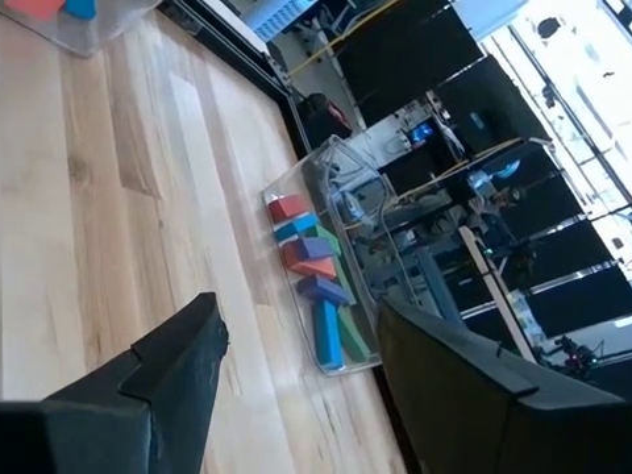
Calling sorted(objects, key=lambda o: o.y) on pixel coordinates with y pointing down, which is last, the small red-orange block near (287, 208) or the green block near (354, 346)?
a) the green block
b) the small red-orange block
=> a)
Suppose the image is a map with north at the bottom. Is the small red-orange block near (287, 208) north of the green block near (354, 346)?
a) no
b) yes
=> a)
